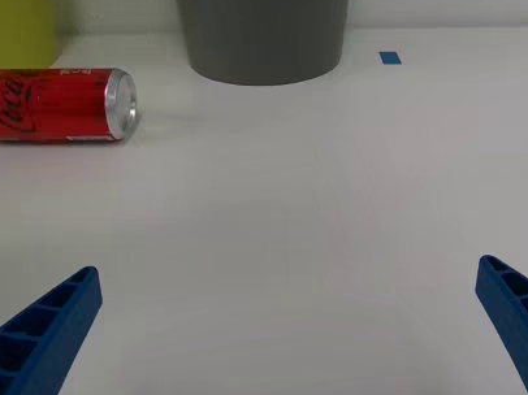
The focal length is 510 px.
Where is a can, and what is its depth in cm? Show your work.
Location: (18, 105)
Edge pixels: (58, 69), (58, 140)
Span in the image = 140 − 69 = 71 px
Real span ≈ 5.1 cm
Depth = focal length × real span / span in the image = 510 × 5.1 / 71 = 36.6 cm
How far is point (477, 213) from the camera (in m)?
0.301
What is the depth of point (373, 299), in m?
0.243
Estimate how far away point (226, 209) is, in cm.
30.6
